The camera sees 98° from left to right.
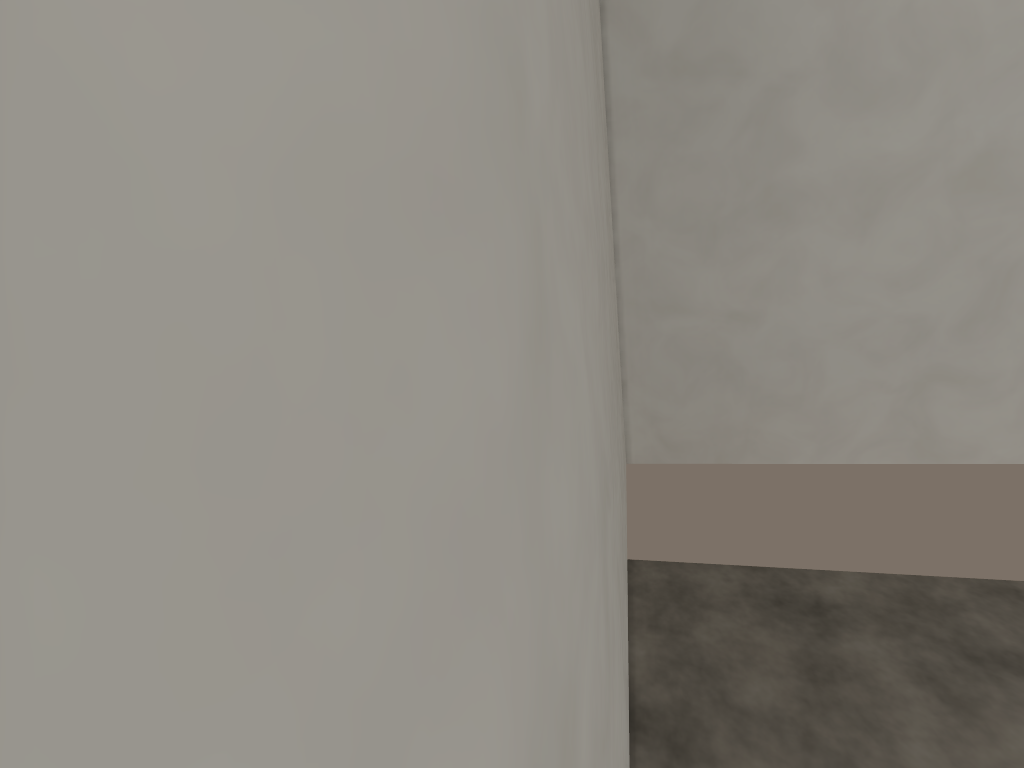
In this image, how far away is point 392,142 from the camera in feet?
0.495

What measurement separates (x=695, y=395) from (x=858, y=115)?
1.754m

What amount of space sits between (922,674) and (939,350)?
73.58 inches

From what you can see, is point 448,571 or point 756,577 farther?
point 756,577

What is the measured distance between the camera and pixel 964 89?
2.188 m

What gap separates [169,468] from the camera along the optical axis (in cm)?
7.4

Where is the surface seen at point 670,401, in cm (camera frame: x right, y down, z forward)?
(112.3, 12.4, 313.4)

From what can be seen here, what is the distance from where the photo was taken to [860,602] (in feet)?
6.746

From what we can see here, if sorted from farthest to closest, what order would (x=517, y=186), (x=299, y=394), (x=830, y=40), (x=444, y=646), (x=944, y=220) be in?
(x=944, y=220), (x=830, y=40), (x=517, y=186), (x=444, y=646), (x=299, y=394)

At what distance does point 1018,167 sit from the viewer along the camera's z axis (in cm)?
225.2

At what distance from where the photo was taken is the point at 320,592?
4.21 inches

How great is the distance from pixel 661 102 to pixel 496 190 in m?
2.787

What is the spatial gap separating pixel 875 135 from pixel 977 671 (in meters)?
2.504

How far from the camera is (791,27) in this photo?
88.42 inches

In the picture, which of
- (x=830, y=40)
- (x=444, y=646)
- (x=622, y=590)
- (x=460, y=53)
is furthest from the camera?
(x=830, y=40)

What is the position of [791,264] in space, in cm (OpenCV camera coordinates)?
(167.0, -71.4, 264.4)

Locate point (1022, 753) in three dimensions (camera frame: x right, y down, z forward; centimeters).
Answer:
(169.6, 122.8, 147.0)

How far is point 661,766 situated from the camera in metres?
1.578

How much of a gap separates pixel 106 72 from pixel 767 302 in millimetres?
3184

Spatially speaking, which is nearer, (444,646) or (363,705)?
(363,705)

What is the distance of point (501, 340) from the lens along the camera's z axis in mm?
267

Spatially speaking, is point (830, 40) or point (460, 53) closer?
point (460, 53)

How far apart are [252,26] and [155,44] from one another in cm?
2.8
